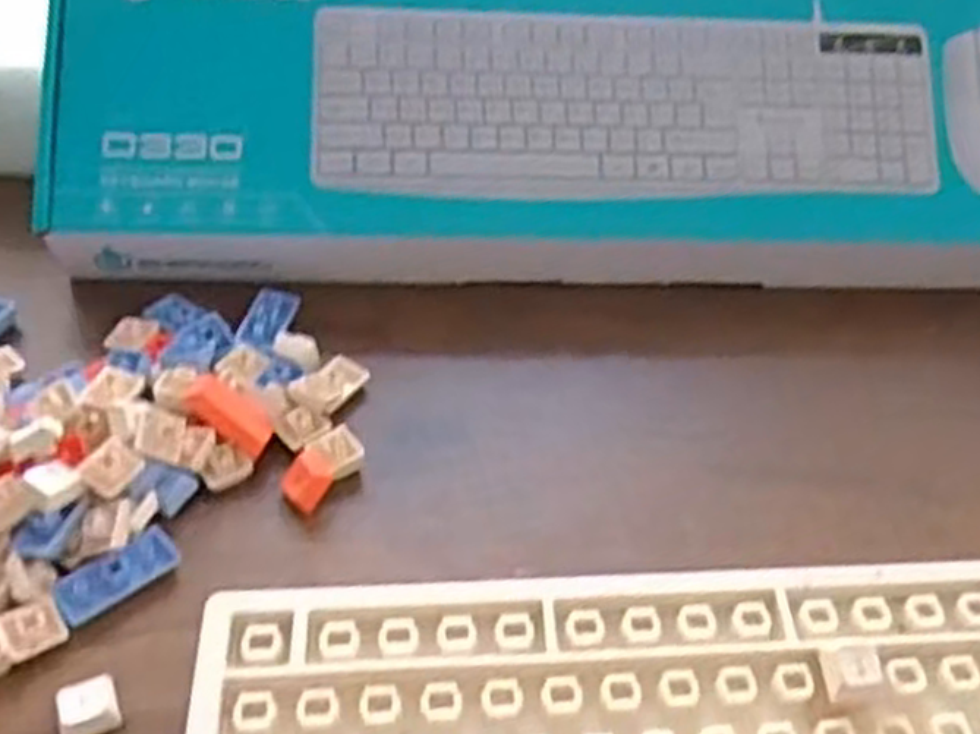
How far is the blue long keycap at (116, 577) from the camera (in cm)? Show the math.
Opposite edges: (58, 611), (174, 542)
True span: about 4.8 cm
Span in pixels = sqrt((174 - 58)^2 + (611 - 542)^2) = 135 px
Focal length: about 1100 px
Distance = focal length * true span / span in pixels = 1100 * 4.8 / 135 = 39.1 cm
